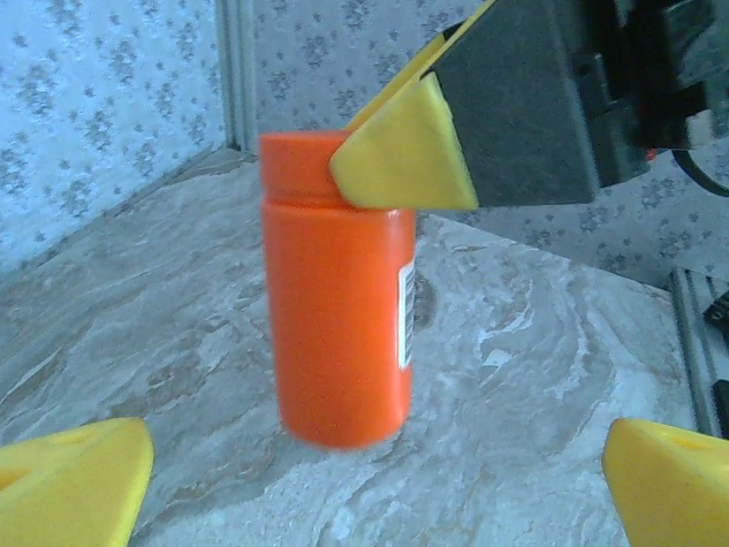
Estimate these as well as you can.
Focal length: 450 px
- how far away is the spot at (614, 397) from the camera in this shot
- About 46.1 centimeters from the camera.
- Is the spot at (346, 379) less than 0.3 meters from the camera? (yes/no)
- Yes.
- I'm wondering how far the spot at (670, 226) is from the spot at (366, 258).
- Straight line: 64.8 centimeters.
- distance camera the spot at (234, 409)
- The spot at (234, 409) sits about 40.3 centimeters away.
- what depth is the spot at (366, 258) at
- The camera is 13.9 centimeters from the spot at (366, 258).
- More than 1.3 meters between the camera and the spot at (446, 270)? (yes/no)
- No.
